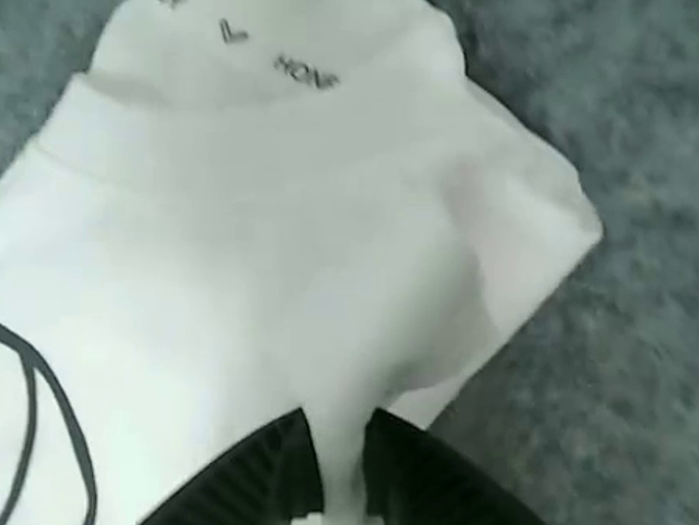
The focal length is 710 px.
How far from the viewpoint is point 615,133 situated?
12.3 cm

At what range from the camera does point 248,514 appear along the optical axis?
102 millimetres

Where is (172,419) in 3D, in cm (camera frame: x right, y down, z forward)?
(-3.6, 3.2, 14.5)

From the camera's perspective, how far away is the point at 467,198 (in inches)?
4.84

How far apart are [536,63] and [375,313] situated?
51 millimetres

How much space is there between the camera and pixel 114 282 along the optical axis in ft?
0.473

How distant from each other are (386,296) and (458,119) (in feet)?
0.109

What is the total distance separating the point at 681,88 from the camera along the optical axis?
4.72 inches

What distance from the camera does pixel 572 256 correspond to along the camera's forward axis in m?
0.125

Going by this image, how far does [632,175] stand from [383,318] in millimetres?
51

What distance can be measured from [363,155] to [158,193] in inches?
1.63

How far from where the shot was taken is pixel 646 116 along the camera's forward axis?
0.122 metres

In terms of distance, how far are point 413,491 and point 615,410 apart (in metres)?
0.054

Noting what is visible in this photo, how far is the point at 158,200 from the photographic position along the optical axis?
0.139 m

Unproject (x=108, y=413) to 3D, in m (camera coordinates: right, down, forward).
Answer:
(-0.050, 0.032, 0.149)

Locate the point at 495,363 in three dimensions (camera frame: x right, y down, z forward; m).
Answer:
(0.028, 0.019, 0.132)

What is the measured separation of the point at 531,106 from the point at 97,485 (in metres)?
0.117

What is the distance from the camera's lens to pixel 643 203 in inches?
4.97
